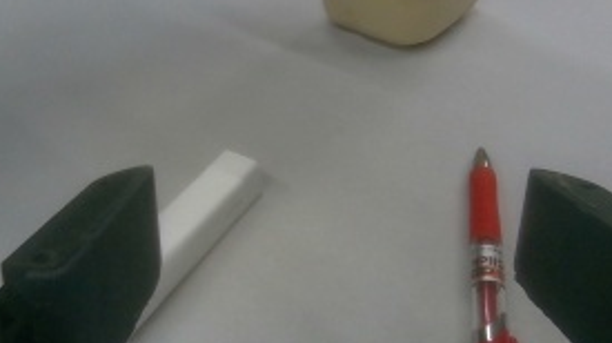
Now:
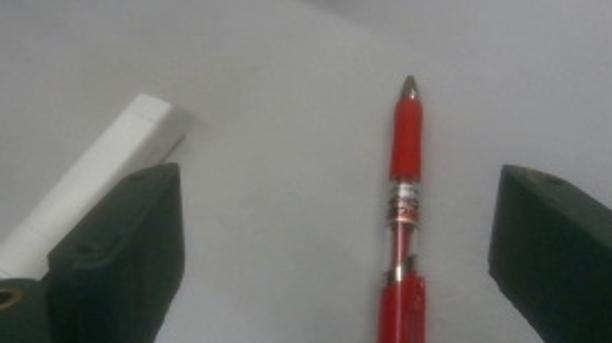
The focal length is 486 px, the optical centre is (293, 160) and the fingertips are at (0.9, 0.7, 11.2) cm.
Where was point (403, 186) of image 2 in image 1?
[486, 247]
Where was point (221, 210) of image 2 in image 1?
[300, 265]
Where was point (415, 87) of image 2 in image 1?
[486, 157]
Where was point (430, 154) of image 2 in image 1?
[507, 220]
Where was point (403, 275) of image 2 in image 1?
[494, 334]
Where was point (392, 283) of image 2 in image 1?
out of view
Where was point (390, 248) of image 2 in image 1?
[478, 307]
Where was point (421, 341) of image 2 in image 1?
out of view
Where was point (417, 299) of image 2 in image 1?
out of view
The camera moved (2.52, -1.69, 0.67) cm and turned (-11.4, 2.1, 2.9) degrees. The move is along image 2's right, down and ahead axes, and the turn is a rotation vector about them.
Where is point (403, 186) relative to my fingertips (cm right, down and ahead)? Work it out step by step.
Same point in image 1: (486, 247)
Lens distortion: small
Without the rotation = (486, 247) rotated by (11.4, -2.1, -2.9) degrees = (465, 140)
Disparity in x = 465 - 403 = 62 px
Pixels from centre = 465 - 293 = 172 px
Depth = (focal length × move right - pixels from centre × move ahead) / disparity = (486 × 2.52 - 172 × 0.67) / 62 = (1224.72 - 115.24) / 62 = 1109.48 / 62 = 17.9 cm
Right of the camera = (x - centre x) × depth / focal length = (403 - 293) × 17.9 / 486 = 4.1 cm
Down from the camera = (y - centre y) × depth / focal length = (186 - 160) × 17.9 / 486 = 1.0 cm
Offset = (right, down, depth) - fingertips = (4.1, 1.0, 17.9) - (0.9, 0.7, 11.2) = (3.2, 0.3, 6.7) cm
Between the fingers? no
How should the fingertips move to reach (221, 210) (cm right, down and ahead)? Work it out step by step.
Same point in image 1: (300, 265)
Lens distortion: small
Without the rotation = (300, 265) rotated by (11.4, -2.1, -2.9) degrees = (285, 167)
Disparity in x = 285 - 221 = 64 px
Pixels from centre = 285 - 293 = -8 px
Depth = (focal length × move right - pixels from centre × move ahead) / disparity = (486 × 2.52 - (-8) × 0.67) / 64 = (1224.72 - (-5.36)) / 64 = 1230.08 / 64 = 19.2 cm
Right of the camera = (x - centre x) × depth / focal length = (221 - 293) × 19.2 / 486 = -2.8 cm
Down from the camera = (y - centre y) × depth / focal length = (210 - 160) × 19.2 / 486 = 2.0 cm
Offset = (right, down, depth) - fingertips = (-2.8, 2.0, 19.2) - (0.9, 0.7, 11.2) = (-3.7, 1.3, 8.0) cm
Between the fingers? no
